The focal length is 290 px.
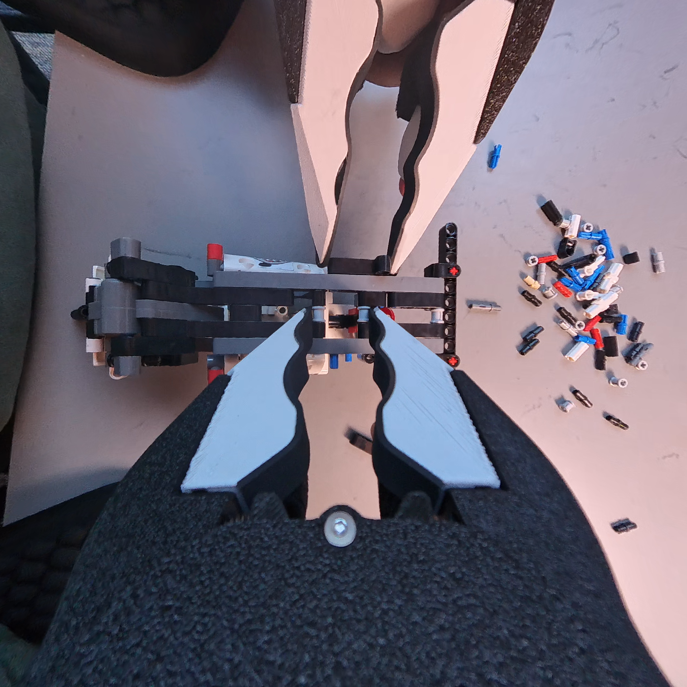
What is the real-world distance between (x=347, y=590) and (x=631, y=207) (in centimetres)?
33.0

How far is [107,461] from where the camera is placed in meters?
0.204

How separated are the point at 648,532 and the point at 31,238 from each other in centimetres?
51.0

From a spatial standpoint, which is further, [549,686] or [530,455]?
[530,455]

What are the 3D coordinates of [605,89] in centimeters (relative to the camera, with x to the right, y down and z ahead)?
(20.8, -20.1, 22.8)

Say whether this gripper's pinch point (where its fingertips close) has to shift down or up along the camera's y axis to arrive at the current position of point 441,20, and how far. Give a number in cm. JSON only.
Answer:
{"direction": "up", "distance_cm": 9.8}

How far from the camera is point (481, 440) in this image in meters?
0.072

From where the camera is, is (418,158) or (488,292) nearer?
(418,158)

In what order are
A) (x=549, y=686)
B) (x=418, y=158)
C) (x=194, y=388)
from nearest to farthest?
(x=549, y=686) → (x=418, y=158) → (x=194, y=388)

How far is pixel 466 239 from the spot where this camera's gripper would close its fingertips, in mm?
135

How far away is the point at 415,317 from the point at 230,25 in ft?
0.820

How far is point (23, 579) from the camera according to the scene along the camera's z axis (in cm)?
18.1

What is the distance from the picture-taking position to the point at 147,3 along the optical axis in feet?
0.613

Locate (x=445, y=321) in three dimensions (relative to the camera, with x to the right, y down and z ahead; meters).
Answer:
(0.055, -0.012, 0.156)

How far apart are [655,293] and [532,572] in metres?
0.299

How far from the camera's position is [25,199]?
192mm

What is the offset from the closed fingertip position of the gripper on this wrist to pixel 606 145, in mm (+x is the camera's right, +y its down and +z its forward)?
(209, -143, 76)

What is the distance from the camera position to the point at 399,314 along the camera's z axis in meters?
0.212

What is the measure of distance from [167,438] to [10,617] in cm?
24.5

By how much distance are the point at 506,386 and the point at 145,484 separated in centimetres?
23.5

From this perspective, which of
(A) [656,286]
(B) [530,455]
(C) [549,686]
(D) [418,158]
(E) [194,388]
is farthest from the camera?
(A) [656,286]

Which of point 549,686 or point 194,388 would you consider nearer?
point 549,686

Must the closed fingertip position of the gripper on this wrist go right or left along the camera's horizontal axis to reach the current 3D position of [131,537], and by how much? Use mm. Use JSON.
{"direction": "left", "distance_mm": 40}

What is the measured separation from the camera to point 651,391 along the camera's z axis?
232 millimetres

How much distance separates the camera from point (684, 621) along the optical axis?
0.768 feet

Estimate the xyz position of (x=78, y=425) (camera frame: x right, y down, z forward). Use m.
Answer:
(-0.186, 0.058, 0.203)

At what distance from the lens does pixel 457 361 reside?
0.157 metres
